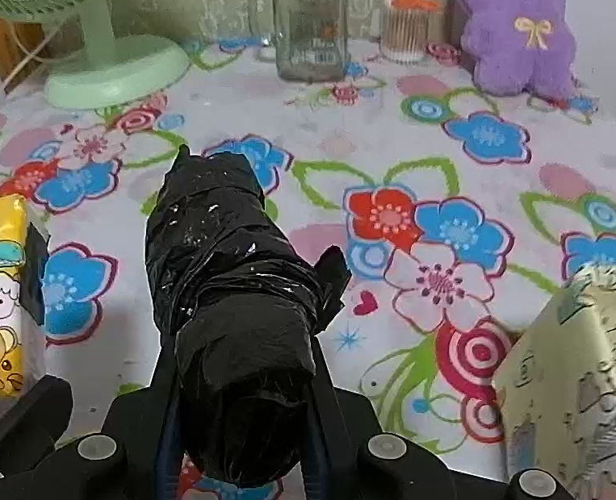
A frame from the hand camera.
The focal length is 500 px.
Am I right that the black plastic bag roll at (234, 286) is closer to the camera than the purple plush toy at (513, 5), or not? Answer: yes
What's the distance between the black plastic bag roll at (234, 286) and the purple plush toy at (513, 5)? Use mm. Answer: 480
How far off is the cotton swab jar at (404, 30) from point (63, 8)? Use mm. Answer: 359
Say the depth of point (545, 397). Use mm. Answer: 174
Which sits in front relative to the camera, the cotton swab jar at (404, 30) or point (69, 162)? Answer: point (69, 162)
